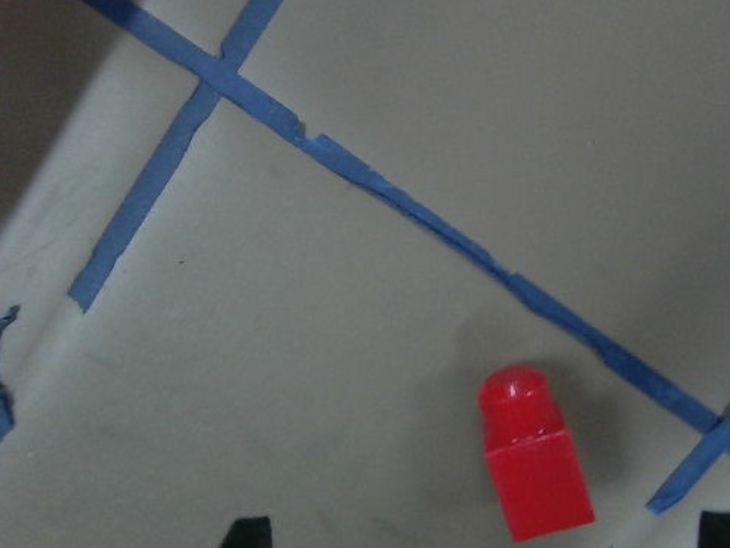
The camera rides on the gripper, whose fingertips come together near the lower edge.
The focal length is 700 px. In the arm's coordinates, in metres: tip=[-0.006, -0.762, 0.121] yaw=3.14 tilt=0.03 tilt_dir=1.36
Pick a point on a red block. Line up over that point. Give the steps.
Red block: at (532, 455)
Spot straight below the gripper: (462, 385)
Offset right in the picture ≈ 0.023 m
Offset up in the picture ≈ -0.018 m
Picture right, in the arm's axes = (cos(yaw), sin(yaw)) = (cos(3.14), sin(3.14)) = (-1.000, 0.002)
Picture up, in the arm's axes = (-sin(yaw), cos(yaw)) = (-0.002, -1.000)
Move = offset right × picture right + offset up × picture up = 0.023 × (-1.000, 0.002) + (-0.018) × (-0.002, -1.000) = (-0.023, 0.018) m
New position = tip + move = (-0.006, -0.762) + (-0.023, 0.018) = (-0.029, -0.744) m
Length of the move = √((-0.023)² + 0.018²) = 0.029 m
Already lined up (within 0.02 m)? 0.029 ≥ 0.02, so no
